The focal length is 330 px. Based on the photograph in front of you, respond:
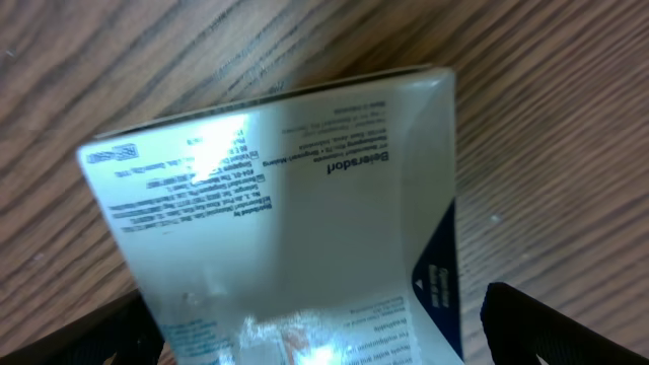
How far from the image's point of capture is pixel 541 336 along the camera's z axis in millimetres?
68

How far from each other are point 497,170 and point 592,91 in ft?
0.121

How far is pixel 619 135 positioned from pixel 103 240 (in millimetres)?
181

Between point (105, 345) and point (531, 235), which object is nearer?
point (105, 345)

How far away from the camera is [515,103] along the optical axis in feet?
0.341

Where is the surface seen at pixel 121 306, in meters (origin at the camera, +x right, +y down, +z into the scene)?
(-0.047, 0.030, 0.077)

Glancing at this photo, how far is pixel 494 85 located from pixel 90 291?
0.530 feet

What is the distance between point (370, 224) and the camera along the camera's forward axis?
7.7 centimetres

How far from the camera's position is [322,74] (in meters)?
0.100

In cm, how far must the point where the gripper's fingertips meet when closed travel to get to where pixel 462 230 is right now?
6.0

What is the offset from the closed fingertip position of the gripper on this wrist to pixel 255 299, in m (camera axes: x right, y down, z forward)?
(-0.016, -0.006, -0.014)

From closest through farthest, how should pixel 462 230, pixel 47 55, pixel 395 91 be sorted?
pixel 395 91 < pixel 47 55 < pixel 462 230

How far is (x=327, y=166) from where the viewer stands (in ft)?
0.233

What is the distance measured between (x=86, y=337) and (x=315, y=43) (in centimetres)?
9.1

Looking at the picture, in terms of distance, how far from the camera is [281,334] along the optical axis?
8.4 cm

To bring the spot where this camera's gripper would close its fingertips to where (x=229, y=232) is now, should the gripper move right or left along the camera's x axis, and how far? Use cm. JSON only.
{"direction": "left", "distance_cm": 2.1}

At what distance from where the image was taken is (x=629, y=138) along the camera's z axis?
108 millimetres

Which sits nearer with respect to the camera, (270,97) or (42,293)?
(270,97)

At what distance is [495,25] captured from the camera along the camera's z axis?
9.6cm

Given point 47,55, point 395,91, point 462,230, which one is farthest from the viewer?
point 462,230

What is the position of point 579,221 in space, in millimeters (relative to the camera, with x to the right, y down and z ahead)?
(94, 15, 119)

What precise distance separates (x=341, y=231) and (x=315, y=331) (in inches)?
1.13

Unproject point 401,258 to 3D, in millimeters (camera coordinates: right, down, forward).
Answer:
(20, 19, 81)

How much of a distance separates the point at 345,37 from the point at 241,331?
0.283 ft

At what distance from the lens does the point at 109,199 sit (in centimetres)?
7.0

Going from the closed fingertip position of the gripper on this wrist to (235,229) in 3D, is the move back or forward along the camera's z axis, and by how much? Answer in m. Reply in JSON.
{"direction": "back", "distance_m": 0.021}

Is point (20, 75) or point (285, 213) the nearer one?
point (285, 213)
